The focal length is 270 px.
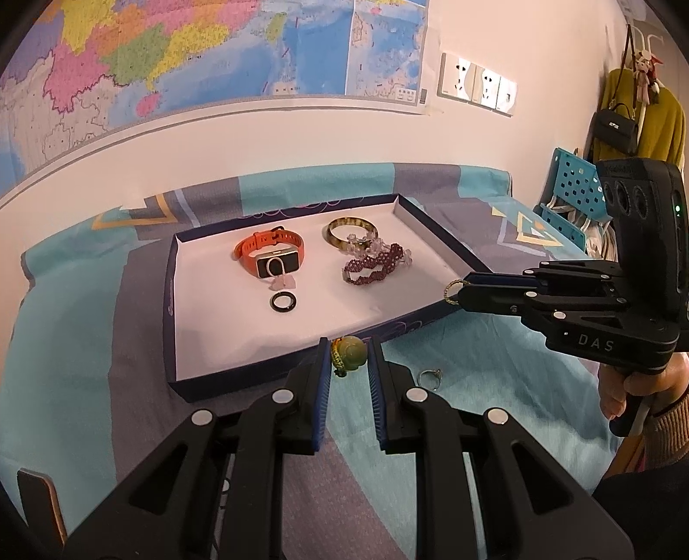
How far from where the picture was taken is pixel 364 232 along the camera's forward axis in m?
0.328

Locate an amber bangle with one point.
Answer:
(352,229)

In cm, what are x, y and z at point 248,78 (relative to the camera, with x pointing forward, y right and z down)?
(25.5, -12.5, -25.9)

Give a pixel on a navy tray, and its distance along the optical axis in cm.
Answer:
[169, 318], 17.7 cm

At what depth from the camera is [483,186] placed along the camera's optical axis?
0.526m

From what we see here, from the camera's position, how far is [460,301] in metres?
0.161

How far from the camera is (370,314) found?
232 mm

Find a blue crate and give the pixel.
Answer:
(571, 192)

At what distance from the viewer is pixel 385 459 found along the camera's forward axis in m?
0.143

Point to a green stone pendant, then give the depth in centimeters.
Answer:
(350, 352), 11.7 centimeters

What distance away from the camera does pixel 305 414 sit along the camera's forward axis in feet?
0.247

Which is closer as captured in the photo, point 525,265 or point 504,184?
point 525,265

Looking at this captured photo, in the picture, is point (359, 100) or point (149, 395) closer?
point (149, 395)

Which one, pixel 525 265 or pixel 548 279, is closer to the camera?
pixel 548 279

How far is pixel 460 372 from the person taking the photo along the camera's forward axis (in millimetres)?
194

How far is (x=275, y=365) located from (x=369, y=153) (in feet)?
1.198

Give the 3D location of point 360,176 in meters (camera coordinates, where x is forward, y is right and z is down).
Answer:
(0.403, 0.026, -0.166)

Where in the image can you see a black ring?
[283,301]

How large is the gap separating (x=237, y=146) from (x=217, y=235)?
13.8cm

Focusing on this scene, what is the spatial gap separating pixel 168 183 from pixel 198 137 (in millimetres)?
77

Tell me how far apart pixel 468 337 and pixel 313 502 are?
185 mm

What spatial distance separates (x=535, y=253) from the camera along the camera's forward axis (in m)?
0.335

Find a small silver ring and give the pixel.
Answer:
(430, 377)
